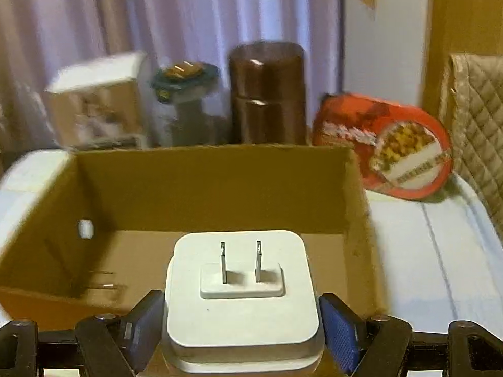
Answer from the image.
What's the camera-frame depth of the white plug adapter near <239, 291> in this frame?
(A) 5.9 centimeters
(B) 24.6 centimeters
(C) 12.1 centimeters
(C) 12.1 centimeters
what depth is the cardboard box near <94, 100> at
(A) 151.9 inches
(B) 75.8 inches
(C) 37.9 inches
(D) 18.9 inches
(D) 18.9 inches
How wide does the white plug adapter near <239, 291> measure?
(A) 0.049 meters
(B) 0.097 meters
(A) 0.049 meters
